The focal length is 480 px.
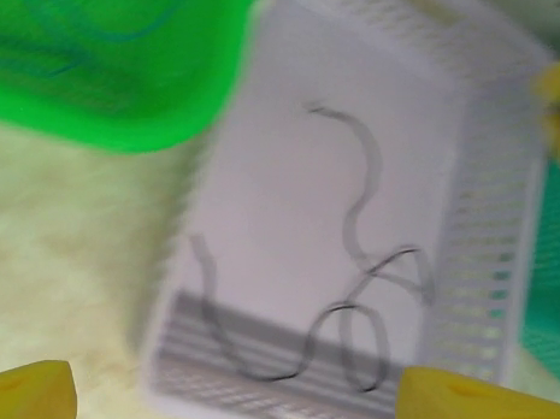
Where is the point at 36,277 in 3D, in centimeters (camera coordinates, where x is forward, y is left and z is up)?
(27.7, 14.9, -4.2)

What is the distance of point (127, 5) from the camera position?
1.046ft

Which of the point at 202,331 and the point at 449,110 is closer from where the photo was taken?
the point at 202,331

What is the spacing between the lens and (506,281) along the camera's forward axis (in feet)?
1.196

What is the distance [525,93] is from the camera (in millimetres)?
418

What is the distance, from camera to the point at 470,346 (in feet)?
1.213

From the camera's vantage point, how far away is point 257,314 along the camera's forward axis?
0.345m

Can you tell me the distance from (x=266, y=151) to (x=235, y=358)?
15.4cm

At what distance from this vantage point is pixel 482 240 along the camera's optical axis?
1.289ft

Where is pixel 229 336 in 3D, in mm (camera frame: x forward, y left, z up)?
(332, 36, -90)

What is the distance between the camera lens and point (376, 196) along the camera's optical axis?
0.408 metres

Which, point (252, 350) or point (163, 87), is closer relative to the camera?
point (163, 87)

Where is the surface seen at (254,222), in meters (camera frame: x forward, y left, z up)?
(0.352, 0.019, -0.009)

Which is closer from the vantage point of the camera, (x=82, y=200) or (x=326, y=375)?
(x=82, y=200)

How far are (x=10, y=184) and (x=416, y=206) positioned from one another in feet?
1.056

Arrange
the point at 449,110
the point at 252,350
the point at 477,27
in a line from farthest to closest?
1. the point at 449,110
2. the point at 477,27
3. the point at 252,350

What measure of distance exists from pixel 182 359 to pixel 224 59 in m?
0.195

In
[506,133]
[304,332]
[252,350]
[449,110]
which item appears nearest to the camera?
[252,350]

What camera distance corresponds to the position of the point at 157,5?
1.049ft

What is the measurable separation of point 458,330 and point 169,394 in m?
0.248

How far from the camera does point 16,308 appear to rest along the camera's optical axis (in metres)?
0.269

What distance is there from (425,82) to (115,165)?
29.6cm

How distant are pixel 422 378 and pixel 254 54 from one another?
320mm
